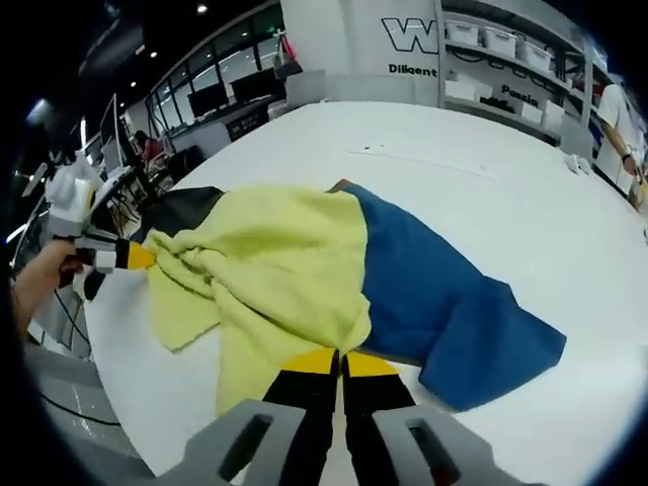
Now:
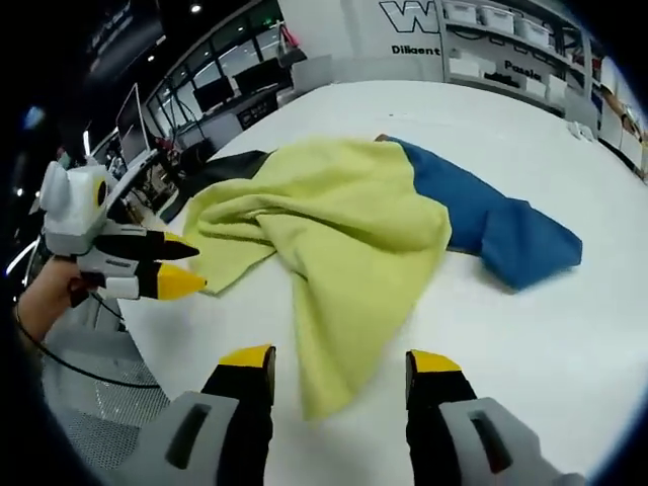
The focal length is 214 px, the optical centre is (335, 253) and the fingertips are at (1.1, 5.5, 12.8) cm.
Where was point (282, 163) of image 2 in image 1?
[230, 212]
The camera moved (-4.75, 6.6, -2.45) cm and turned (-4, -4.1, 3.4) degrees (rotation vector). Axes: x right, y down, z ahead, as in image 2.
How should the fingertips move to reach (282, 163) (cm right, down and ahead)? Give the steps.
In image 1: (230, 212)
Lens distortion: too large to triangulate
Depth by eye ≈ 28.3 cm
Right of the camera ≈ -7.7 cm
Down from the camera ≈ -13.1 cm
From the fingertips = (right, down, depth) - fingertips = (-7.7, -13.1, 28.3) - (1.1, 5.5, 12.8) = (-8.8, -18.6, 15.5) cm
Would the fingertips close on that exact spot? no
